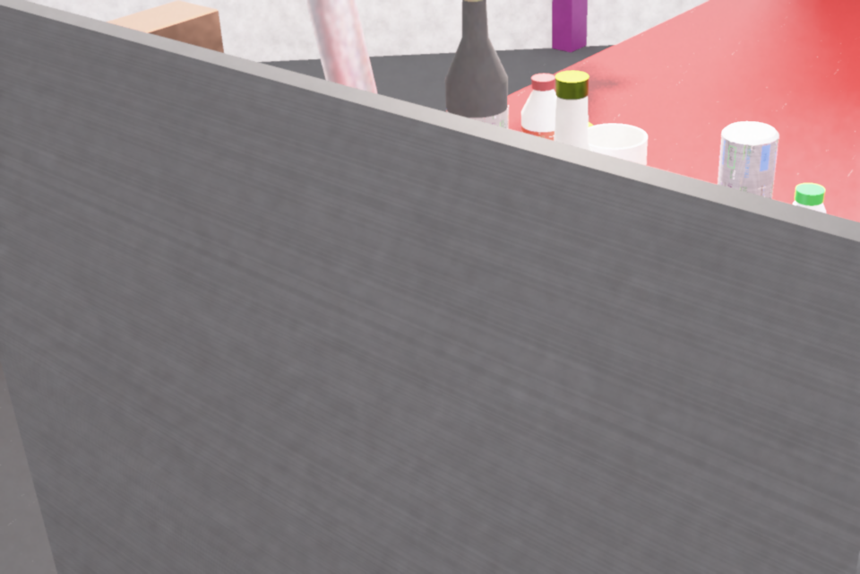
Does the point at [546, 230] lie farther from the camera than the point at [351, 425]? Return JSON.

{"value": false}

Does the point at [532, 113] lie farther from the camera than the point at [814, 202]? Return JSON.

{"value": true}

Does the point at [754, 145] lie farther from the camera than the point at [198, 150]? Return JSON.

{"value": true}

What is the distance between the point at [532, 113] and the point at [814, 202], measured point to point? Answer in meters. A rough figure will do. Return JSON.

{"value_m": 0.4}

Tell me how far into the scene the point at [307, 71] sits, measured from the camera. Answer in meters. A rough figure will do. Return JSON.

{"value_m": 4.4}

